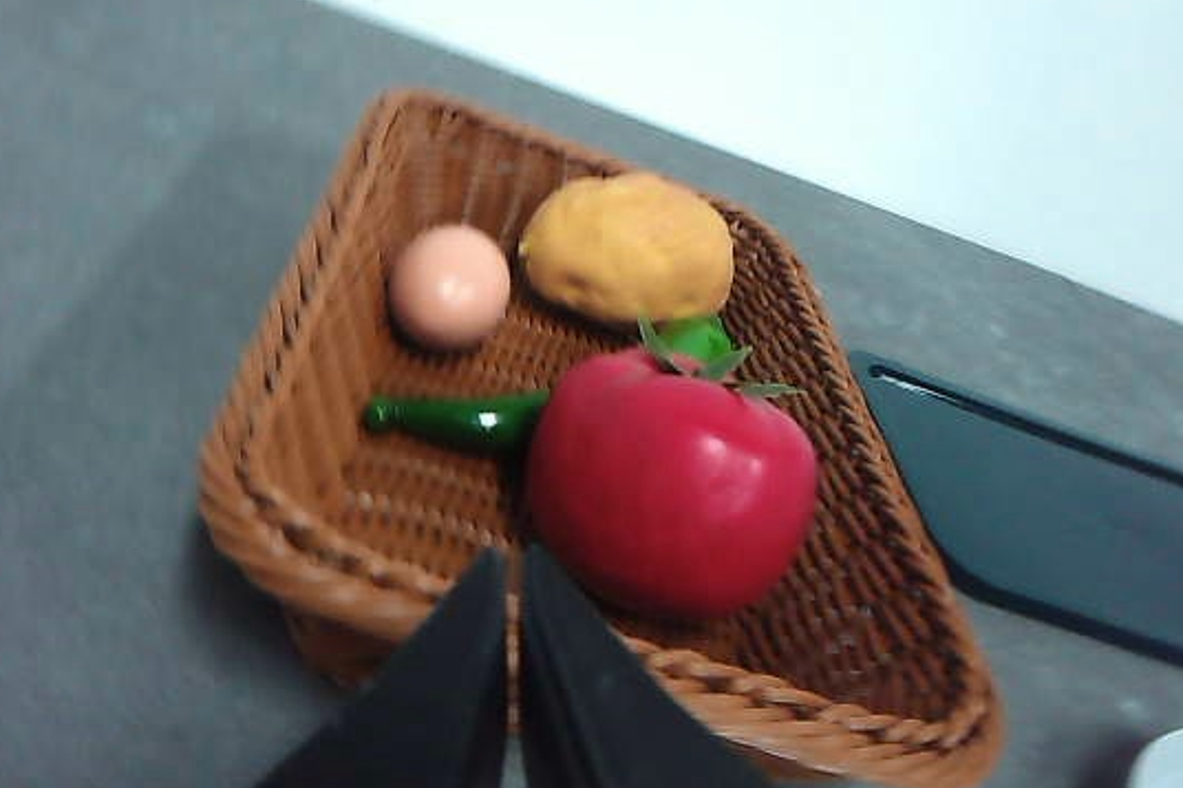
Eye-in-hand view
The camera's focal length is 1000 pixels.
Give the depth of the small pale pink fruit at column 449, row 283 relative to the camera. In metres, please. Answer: 0.341 metres.
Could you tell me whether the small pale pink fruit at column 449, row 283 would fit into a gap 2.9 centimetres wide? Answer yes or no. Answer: No.
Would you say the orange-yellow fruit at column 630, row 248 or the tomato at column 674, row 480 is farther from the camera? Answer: The orange-yellow fruit.
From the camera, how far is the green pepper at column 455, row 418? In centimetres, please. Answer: 31.1 centimetres.
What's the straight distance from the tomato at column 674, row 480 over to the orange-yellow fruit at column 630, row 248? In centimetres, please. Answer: 15.2 centimetres.
